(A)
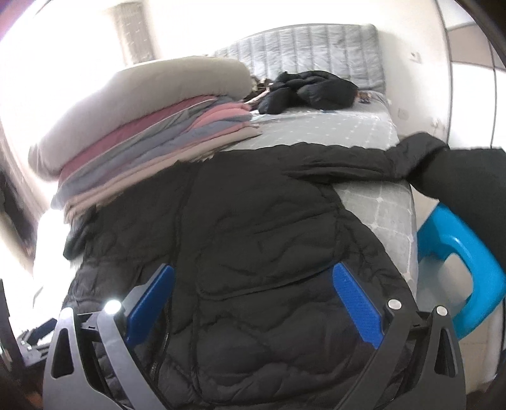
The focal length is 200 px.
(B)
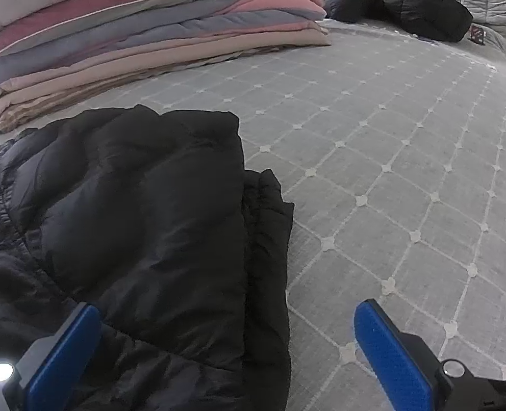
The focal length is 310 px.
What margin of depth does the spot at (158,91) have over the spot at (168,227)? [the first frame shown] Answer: 14.2 cm
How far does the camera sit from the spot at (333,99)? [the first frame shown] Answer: 85.8 cm
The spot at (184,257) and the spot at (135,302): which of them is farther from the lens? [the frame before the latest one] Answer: the spot at (184,257)
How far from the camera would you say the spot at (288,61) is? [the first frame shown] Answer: 126.7 cm
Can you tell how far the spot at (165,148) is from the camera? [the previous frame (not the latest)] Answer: 63.8 cm
